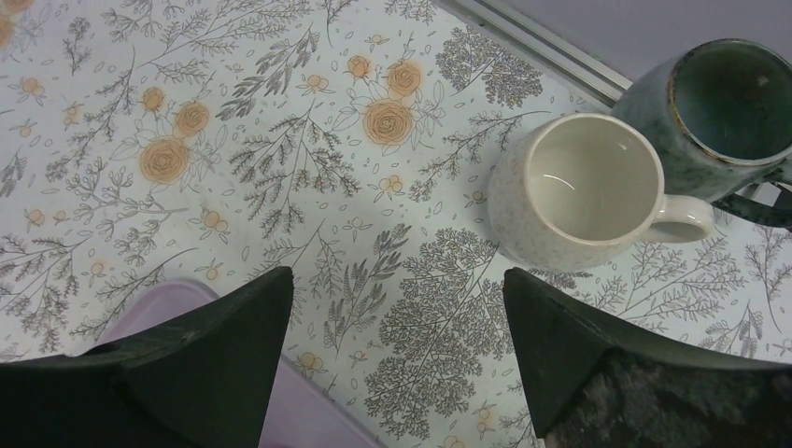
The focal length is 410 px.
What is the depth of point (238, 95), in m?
0.331
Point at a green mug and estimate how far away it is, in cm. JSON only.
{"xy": [719, 108], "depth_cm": 26.3}
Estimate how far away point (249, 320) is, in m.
0.108
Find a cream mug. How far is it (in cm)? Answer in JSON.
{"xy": [583, 191], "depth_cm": 28.7}
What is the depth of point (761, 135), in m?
0.246
